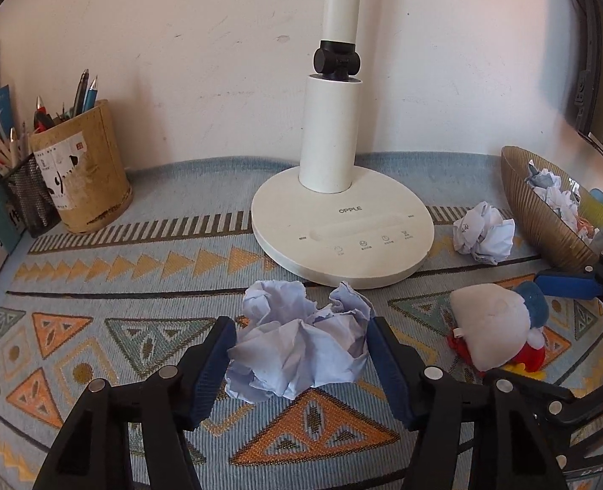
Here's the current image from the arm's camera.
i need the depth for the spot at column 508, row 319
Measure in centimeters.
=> 11.2 cm
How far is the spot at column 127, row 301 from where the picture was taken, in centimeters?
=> 15.3 cm
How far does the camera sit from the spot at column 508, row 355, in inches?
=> 4.2 in
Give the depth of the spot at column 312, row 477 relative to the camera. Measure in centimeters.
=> 8.7 cm
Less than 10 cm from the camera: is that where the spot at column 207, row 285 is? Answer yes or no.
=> no
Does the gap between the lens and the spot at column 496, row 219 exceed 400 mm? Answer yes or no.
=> no
